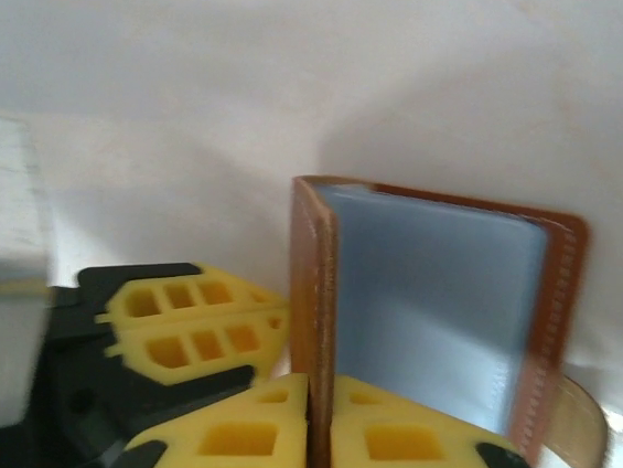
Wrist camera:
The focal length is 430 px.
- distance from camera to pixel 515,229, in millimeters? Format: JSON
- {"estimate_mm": 108}
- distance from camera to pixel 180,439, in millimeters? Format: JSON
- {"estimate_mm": 64}
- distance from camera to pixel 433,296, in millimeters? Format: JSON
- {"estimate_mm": 120}
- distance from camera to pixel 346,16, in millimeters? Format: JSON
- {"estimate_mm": 130}
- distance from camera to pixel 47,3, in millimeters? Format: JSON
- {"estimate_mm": 213}
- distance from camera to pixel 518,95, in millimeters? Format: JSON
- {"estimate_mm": 108}
